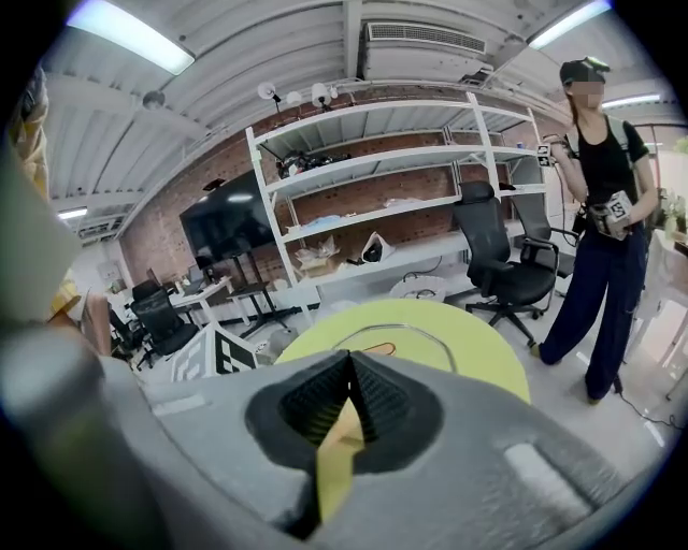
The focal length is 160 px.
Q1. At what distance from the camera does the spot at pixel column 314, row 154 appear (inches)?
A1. About 63.5 in

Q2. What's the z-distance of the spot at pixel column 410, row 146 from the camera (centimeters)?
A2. About 159.2 cm

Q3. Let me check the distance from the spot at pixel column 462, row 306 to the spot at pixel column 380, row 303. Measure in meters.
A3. About 1.331 m

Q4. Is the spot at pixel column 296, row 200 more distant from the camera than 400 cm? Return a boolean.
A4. False

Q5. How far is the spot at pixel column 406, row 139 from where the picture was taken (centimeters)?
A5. About 156.0 cm

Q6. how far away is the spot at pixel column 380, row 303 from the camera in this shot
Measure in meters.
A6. About 0.595 m

